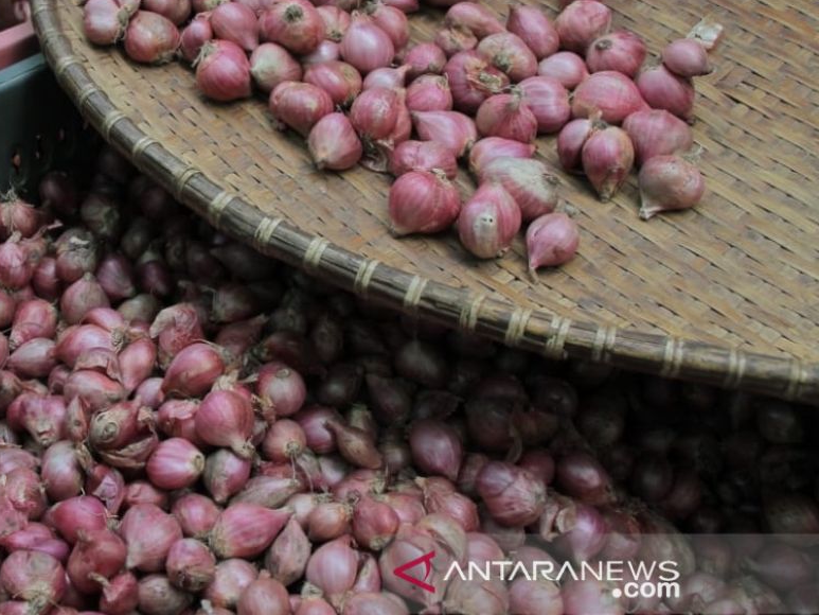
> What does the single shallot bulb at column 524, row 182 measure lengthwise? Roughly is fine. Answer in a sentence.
The overall length of the single shallot bulb at column 524, row 182 works out to 4 cm.
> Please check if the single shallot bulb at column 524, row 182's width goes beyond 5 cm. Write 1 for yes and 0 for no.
0
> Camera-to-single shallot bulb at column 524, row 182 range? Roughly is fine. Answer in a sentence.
The estimated depth of the single shallot bulb at column 524, row 182 from the camera is 74 cm.
